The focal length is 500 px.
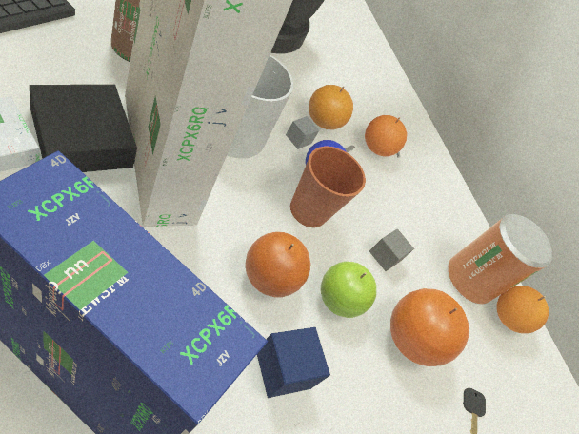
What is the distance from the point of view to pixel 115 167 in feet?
1.813

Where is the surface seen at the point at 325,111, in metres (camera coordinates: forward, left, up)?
(0.688, -0.050, 0.146)

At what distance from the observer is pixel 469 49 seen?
0.913m

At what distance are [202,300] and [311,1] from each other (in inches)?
23.58

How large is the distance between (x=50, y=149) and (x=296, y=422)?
0.361 metres

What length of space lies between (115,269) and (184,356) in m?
0.063

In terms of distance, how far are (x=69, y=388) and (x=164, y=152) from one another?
0.203 metres

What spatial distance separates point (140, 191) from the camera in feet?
1.759

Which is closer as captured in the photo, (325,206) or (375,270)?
(325,206)

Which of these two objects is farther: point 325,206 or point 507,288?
point 507,288

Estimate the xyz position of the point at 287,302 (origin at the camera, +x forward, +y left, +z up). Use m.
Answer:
(0.543, 0.003, -0.094)

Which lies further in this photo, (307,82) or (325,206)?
(307,82)

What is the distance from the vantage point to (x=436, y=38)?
986mm

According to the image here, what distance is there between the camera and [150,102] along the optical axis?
47.7 centimetres

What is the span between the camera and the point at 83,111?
1.764 feet

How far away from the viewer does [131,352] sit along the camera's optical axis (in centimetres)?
25.8

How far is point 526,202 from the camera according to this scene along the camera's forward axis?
0.822m
